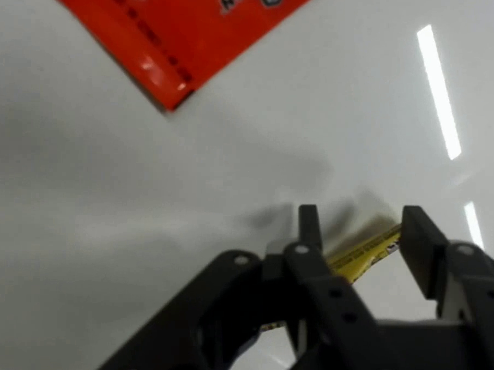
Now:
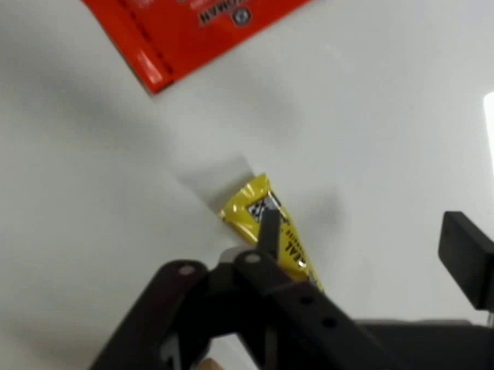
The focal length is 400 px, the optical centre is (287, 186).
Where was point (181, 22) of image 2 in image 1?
[198, 12]
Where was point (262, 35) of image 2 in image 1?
[296, 14]
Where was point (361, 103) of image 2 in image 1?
[408, 79]
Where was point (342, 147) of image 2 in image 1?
[386, 132]
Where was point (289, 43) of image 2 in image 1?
[329, 20]
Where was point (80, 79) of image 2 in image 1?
[69, 108]
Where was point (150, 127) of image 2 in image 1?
[168, 152]
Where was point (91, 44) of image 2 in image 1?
[79, 59]
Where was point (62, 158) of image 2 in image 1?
[60, 212]
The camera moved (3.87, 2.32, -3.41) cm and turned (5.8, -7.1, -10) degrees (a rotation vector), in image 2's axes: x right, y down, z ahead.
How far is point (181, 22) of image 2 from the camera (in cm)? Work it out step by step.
Same point in image 1: (198, 12)
Lens distortion: small
Corrected for the turn = (198, 12) rotated by (-5.8, 7.1, 10) degrees = (277, 53)
Shift in x = 277 − 181 = 96 px
Pixels from centre = 277 − 287 = -10 px
Depth = (focal length × move right − pixels from centre × move ahead) ÷ shift = (400 × 3.87 − (-10) × (-3.41)) ÷ 96 = (1548 − 34.1) ÷ 96 = 1513.9 ÷ 96 = 15.8 cm
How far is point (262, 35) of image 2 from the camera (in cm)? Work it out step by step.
Same point in image 1: (296, 14)
Lens distortion: small
Corrected for the turn = (296, 14) rotated by (-5.8, 7.1, 10) degrees = (370, 66)
Shift in x = 370 − 262 = 108 px
Pixels from centre = 370 − 287 = 83 px
Depth = (focal length × move right − pixels from centre × move ahead) ÷ shift = (400 × 3.87 − 83 × (-3.41)) ÷ 108 = (1548 − (-283.03)) ÷ 108 = 1831.03 ÷ 108 = 17.0 cm
